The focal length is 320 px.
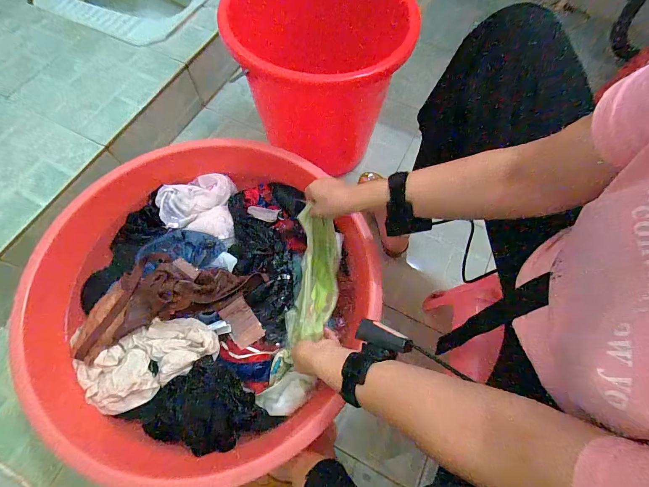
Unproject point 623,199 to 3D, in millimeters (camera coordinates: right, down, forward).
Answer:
(235, -34, 247)

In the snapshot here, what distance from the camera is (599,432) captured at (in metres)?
0.230

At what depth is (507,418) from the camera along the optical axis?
0.269 metres

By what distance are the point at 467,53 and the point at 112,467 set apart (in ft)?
2.579

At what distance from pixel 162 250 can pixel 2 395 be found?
0.442 meters

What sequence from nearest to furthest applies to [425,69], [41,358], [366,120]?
[41,358]
[366,120]
[425,69]

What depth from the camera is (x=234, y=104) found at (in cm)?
91.5

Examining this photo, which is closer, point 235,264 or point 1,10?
point 235,264

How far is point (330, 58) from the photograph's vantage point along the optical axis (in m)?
0.699

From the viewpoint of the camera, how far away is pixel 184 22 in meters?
0.821

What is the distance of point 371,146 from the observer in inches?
35.13

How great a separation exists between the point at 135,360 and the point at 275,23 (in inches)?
26.57

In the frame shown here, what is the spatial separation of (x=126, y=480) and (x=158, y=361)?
0.546 feet

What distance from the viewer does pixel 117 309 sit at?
52.7 cm

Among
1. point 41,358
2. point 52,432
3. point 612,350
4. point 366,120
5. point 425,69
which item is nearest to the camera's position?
point 612,350

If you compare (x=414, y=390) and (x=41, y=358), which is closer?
(x=414, y=390)

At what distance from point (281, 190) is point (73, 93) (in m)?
0.557

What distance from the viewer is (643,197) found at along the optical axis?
0.749 ft

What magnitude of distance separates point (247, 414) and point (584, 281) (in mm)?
489

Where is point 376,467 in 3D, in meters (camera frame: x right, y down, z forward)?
(0.096, 0.411, 0.580)

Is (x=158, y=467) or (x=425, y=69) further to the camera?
(x=425, y=69)

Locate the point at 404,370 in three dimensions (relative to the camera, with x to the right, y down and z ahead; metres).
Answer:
(0.092, 0.147, 0.365)

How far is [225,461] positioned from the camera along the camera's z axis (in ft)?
1.456
